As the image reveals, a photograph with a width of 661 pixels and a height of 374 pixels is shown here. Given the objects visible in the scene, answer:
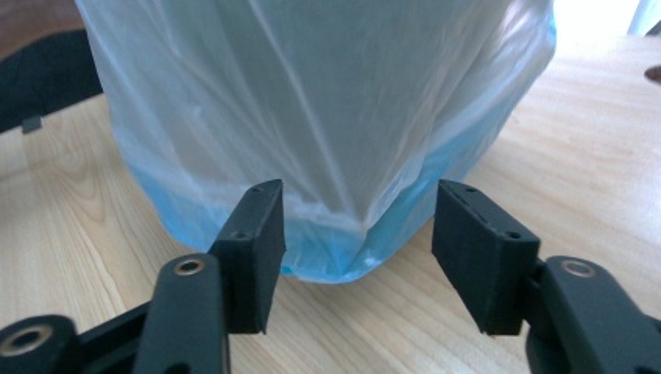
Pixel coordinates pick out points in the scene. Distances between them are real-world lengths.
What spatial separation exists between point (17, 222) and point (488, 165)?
369 mm

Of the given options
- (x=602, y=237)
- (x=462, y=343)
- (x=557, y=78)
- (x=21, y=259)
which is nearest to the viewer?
(x=462, y=343)

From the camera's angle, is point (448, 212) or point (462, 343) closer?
point (448, 212)

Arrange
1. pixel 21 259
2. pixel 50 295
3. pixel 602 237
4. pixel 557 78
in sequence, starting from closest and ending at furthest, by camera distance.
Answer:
1. pixel 602 237
2. pixel 50 295
3. pixel 21 259
4. pixel 557 78

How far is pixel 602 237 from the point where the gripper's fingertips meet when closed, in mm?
152

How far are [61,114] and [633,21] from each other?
1.842 m

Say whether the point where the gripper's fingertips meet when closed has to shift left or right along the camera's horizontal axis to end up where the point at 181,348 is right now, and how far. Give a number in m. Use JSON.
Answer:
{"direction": "left", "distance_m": 0.031}

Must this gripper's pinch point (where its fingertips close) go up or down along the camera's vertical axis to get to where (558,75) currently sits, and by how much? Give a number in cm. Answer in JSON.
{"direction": "up", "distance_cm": 11.1}

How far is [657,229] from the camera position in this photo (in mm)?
177

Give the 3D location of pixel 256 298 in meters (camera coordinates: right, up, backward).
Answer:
(-0.016, -0.025, -0.075)

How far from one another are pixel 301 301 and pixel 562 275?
13.5cm

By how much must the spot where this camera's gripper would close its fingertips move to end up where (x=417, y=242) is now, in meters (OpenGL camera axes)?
(0.042, -0.026, -0.083)

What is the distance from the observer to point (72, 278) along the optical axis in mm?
217

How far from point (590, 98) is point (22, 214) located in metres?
0.482

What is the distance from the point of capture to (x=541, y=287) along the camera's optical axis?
0.068 metres

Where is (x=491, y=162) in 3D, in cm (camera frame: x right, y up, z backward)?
(11.4, 1.7, -23.7)

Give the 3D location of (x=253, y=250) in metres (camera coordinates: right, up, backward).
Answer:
(-0.016, -0.013, -0.072)

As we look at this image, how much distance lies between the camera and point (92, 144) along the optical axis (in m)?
0.365

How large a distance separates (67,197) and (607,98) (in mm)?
461

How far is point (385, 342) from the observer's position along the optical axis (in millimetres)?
155

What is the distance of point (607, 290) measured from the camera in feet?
0.198

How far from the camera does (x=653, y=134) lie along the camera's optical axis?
0.232m

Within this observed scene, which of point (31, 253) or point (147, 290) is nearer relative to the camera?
point (147, 290)

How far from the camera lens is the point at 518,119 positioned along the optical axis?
273 mm

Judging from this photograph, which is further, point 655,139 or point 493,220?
point 655,139

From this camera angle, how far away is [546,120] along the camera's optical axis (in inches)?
10.38
